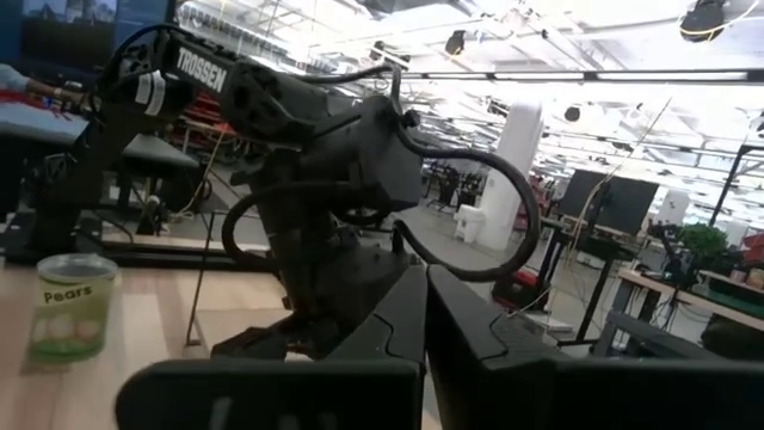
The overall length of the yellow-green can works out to 115 mm.
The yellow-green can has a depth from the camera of 403 mm.
